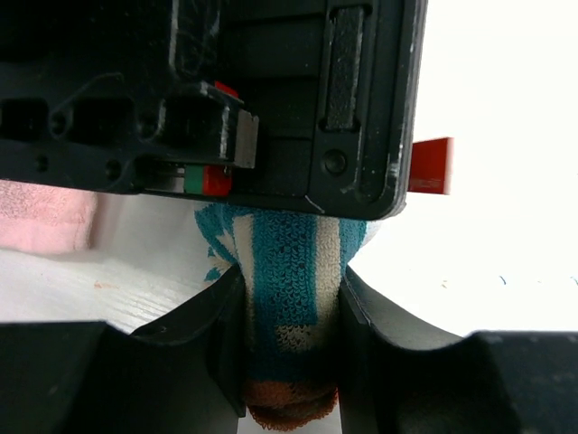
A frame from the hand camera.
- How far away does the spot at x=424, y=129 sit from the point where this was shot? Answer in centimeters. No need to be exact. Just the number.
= 19
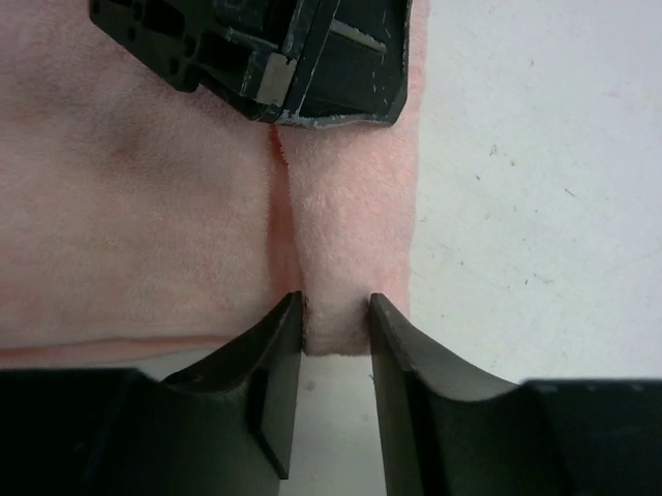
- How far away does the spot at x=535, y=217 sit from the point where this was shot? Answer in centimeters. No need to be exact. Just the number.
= 24
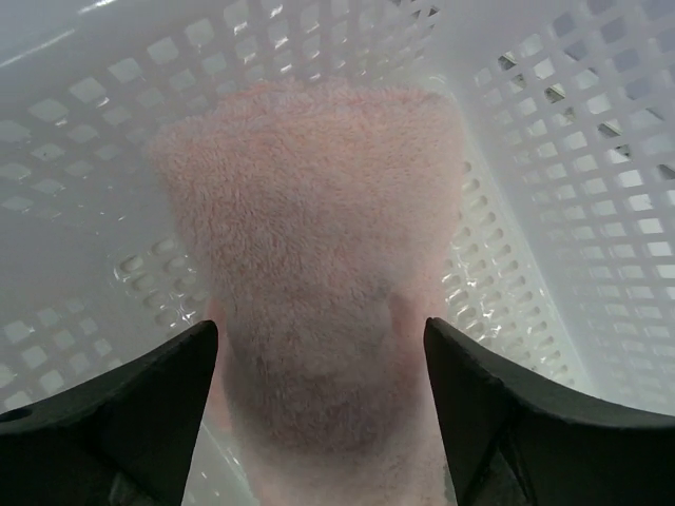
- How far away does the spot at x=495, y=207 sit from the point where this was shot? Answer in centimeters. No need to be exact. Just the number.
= 21
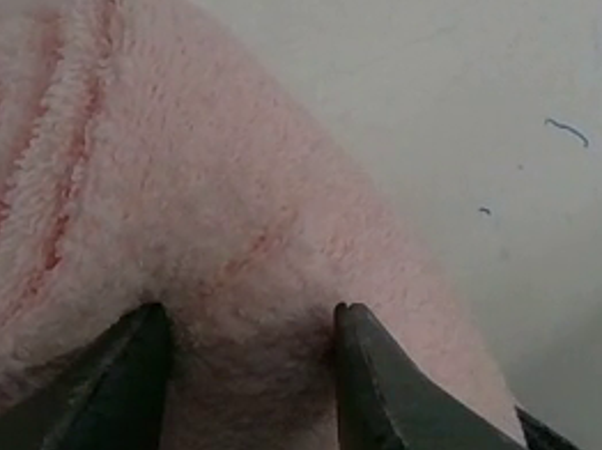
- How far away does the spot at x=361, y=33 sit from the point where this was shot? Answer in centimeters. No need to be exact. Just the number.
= 23
